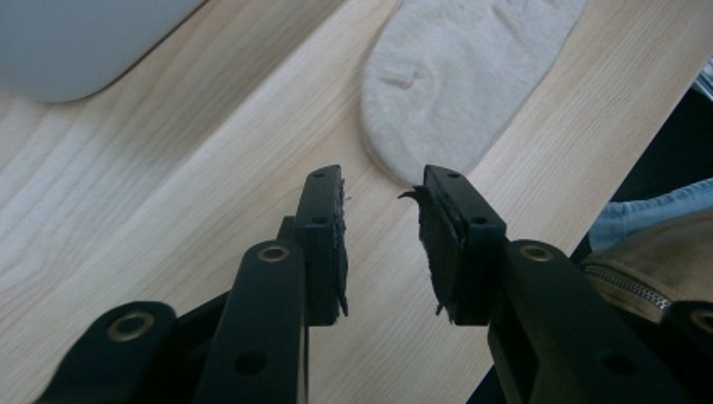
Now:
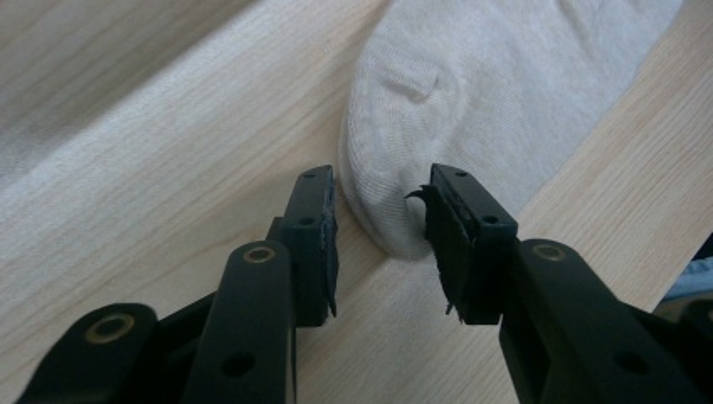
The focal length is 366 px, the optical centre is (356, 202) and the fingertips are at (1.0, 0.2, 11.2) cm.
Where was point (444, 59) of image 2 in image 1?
[420, 60]
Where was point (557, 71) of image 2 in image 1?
[500, 56]
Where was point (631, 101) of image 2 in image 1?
[564, 68]
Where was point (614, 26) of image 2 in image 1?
[538, 20]
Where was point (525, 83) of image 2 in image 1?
[476, 67]
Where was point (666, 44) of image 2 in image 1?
[585, 25]
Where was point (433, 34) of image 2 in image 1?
[411, 46]
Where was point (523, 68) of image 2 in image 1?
[474, 57]
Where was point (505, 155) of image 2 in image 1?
[468, 115]
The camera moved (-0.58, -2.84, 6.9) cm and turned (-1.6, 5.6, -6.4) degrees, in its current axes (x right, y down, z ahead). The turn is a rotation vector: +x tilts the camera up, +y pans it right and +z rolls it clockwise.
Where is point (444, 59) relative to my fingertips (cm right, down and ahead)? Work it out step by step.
Same point in image 1: (420, 60)
Lens distortion: small
Corrected for the turn = (420, 60) rotated by (1.6, -5.6, 6.4) degrees = (400, 56)
Parallax in x = 400 - 444 = -44 px
Pixels from centre = 400 - 356 = 44 px
Depth = (focal length * move right - pixels from centre * move ahead) / parallax = (366 * (-0.58) - 44 * 6.9) / (-44) = (-212.28 - 303.6) / (-44) = -515.88 / (-44) = 11.7 cm
Right of the camera = (x - centre x) * depth / focal length = (444 - 356) * 11.7 / 366 = 2.8 cm
Down from the camera = (y - centre y) * depth / focal length = (59 - 202) * 11.7 / 366 = -4.6 cm
Offset = (right, down, depth) - fingertips = (2.8, -4.6, 11.7) - (1.0, 0.2, 11.2) = (1.8, -4.8, 0.5) cm
Would the fingertips close on that exact spot? no
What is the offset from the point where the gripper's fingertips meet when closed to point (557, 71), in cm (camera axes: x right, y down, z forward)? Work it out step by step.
Same point in image 1: (500, 56)
Lens distortion: small
Corrected for the turn = (500, 56) rotated by (1.6, -5.6, 6.4) degrees = (477, 64)
Parallax in x = 477 - 557 = -80 px
Pixels from centre = 477 - 356 = 121 px
Depth = (focal length * move right - pixels from centre * move ahead) / parallax = (366 * (-0.58) - 121 * 6.9) / (-80) = (-212.28 - 834.9) / (-80) = -1047.18 / (-80) = 13.1 cm
Right of the camera = (x - centre x) * depth / focal length = (557 - 356) * 13.1 / 366 = 7.2 cm
Down from the camera = (y - centre y) * depth / focal length = (71 - 202) * 13.1 / 366 = -4.7 cm
Offset = (right, down, depth) - fingertips = (7.2, -4.7, 13.1) - (1.0, 0.2, 11.2) = (6.2, -4.9, 1.9) cm
Would the fingertips close on that exact spot? no
